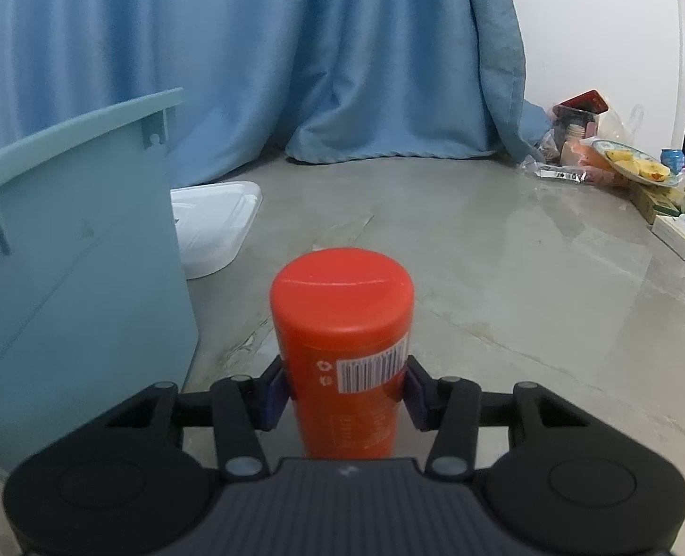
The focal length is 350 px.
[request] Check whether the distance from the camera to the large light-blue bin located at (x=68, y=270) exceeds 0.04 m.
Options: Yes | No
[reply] Yes
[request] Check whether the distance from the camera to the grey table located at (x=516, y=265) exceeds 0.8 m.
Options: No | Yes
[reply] No
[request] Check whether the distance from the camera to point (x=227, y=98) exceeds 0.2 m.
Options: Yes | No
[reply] Yes
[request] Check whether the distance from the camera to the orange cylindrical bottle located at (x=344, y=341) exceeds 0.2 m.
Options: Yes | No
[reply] No
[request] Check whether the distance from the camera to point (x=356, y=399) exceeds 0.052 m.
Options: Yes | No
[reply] Yes
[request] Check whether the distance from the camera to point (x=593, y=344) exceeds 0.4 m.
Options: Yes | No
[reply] No
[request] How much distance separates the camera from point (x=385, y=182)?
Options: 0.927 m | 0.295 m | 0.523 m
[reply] 0.523 m
